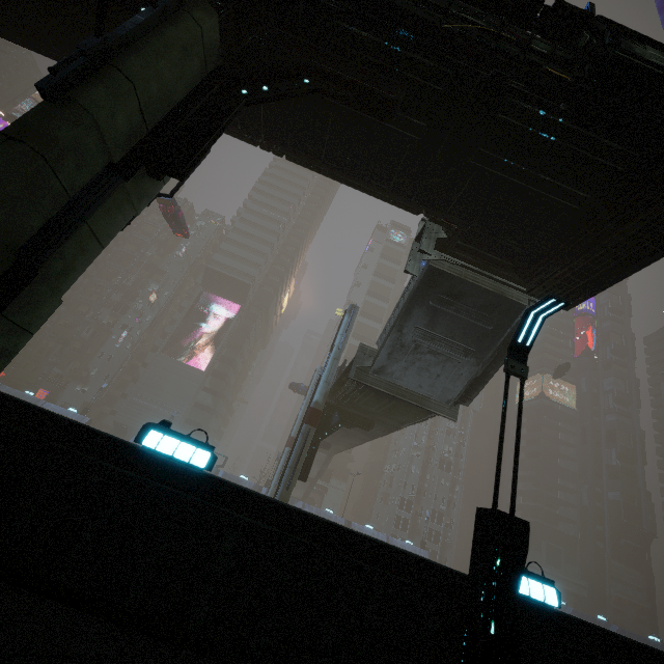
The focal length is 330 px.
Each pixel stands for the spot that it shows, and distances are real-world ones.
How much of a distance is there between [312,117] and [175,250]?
67.5 m

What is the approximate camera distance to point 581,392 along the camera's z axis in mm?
75812

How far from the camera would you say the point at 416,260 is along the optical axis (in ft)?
41.5

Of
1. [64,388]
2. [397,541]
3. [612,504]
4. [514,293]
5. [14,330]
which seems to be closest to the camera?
[14,330]

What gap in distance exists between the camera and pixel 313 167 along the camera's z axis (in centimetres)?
1099

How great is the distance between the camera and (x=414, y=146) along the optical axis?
896cm

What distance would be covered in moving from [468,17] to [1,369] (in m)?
10.4

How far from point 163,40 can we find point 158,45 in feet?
0.49

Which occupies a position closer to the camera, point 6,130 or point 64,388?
point 6,130

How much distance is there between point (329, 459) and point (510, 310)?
122ft

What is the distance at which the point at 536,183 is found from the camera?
8.70 metres

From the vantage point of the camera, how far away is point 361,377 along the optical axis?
51.6 feet

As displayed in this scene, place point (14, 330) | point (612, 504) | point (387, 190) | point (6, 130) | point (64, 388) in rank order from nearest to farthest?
point (6, 130) → point (14, 330) → point (387, 190) → point (64, 388) → point (612, 504)

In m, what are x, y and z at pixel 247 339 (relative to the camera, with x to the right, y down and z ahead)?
(-17.11, 1.57, 67.19)

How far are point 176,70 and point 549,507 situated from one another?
275 ft

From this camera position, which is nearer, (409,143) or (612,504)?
(409,143)

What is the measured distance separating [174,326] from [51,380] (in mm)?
20663

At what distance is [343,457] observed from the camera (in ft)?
212

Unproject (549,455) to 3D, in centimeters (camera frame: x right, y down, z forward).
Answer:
(4538, 2588, 6931)

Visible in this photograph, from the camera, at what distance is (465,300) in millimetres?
13320

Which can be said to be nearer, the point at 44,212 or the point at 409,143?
the point at 44,212

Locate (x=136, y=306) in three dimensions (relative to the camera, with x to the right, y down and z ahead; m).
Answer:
(-36.14, -4.70, 61.34)

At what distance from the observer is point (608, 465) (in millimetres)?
66125
